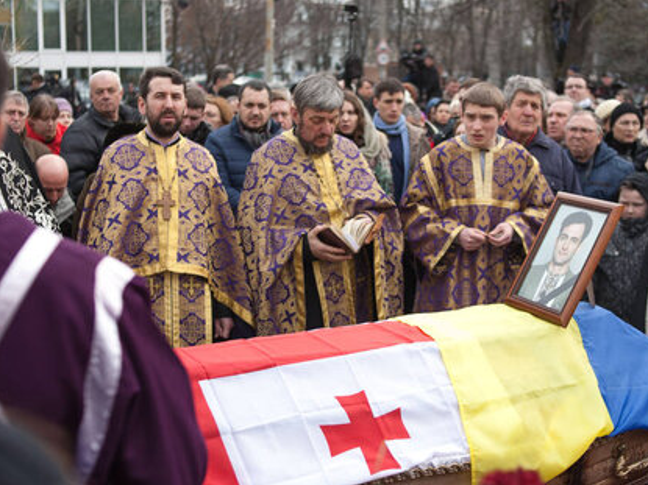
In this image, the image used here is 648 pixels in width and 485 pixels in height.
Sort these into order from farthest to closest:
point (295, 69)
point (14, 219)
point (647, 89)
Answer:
1. point (295, 69)
2. point (647, 89)
3. point (14, 219)

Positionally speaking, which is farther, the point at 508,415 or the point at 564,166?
the point at 564,166

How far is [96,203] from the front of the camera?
4.94 m

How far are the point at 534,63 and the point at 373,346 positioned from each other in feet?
118

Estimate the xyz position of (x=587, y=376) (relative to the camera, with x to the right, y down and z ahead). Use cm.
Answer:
(108, 55, 392)

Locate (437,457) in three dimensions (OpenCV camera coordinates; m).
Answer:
(0.41, 0.78, 3.48)

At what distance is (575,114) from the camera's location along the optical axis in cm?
661

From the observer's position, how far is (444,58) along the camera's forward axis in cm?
4467

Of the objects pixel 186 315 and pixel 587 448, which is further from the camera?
pixel 186 315

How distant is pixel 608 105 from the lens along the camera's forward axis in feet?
30.2

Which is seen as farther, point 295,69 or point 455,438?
point 295,69

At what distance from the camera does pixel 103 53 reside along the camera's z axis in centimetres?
3624

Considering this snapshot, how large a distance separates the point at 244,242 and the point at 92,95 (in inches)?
86.2

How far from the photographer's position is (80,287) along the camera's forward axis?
1.62 metres

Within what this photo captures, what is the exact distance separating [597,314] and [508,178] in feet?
4.27

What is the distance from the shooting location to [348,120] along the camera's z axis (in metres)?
6.44

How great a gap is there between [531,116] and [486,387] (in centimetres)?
280

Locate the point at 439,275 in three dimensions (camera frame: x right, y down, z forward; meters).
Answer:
(0.64, 0.18, 5.35)

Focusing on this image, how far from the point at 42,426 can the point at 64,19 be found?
3531 cm

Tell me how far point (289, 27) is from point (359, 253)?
6012cm

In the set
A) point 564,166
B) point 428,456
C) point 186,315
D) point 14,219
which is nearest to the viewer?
point 14,219

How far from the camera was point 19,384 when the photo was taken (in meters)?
1.56

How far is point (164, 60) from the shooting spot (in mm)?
37178
